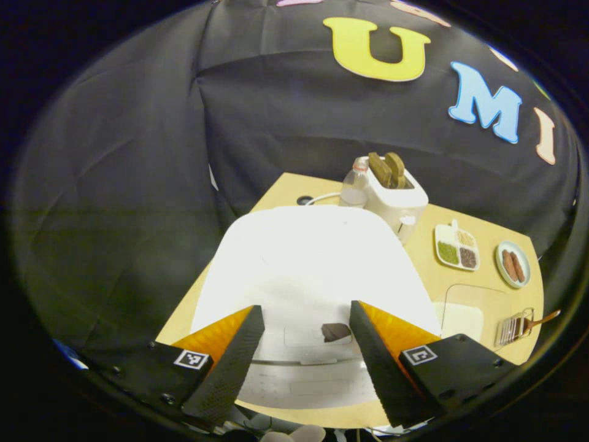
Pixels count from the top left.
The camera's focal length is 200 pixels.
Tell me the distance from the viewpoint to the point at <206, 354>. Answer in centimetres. 7.0
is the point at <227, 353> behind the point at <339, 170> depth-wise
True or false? False.
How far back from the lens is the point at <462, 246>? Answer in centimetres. 42.4
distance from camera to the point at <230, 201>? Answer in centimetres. 103.2
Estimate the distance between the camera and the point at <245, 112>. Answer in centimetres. 63.4
